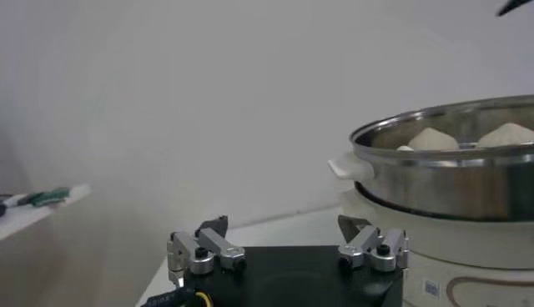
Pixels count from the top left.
How much jaw opening does the handle require? No need to be exact. Tell me briefly. Best guess: 0.06 m.
